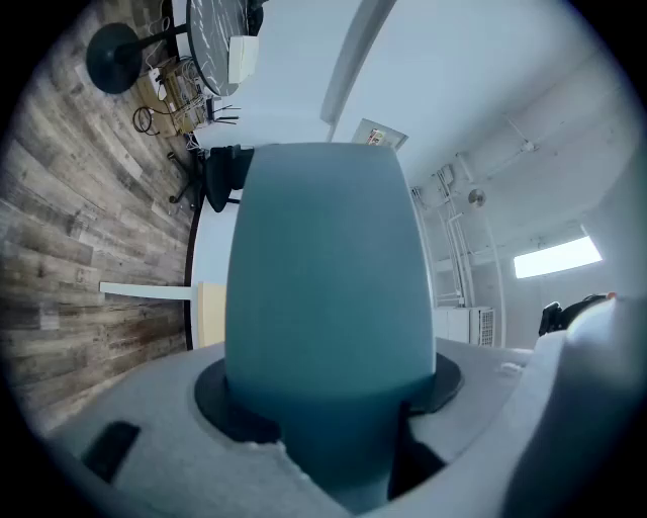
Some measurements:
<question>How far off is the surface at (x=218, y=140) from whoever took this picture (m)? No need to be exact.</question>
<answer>1.15m</answer>
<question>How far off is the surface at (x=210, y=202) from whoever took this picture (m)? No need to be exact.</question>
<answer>1.14m</answer>
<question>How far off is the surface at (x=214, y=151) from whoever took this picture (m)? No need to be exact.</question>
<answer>1.00m</answer>
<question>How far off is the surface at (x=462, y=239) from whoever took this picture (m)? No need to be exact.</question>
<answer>1.59m</answer>
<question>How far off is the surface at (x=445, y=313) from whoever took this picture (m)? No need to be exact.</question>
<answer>1.58m</answer>
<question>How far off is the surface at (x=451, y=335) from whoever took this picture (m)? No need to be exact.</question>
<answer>1.46m</answer>
